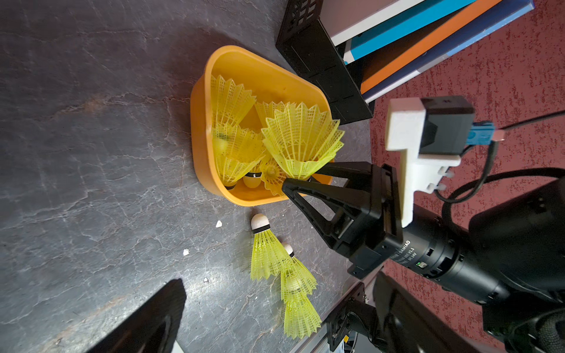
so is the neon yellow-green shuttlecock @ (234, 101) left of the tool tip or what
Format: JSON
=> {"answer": true}
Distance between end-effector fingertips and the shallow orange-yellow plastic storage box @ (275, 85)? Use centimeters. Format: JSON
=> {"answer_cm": 26.7}
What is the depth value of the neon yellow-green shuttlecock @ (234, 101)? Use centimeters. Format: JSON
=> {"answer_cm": 22.5}
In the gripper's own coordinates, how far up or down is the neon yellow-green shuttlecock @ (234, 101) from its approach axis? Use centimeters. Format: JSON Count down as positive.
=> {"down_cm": -5.7}
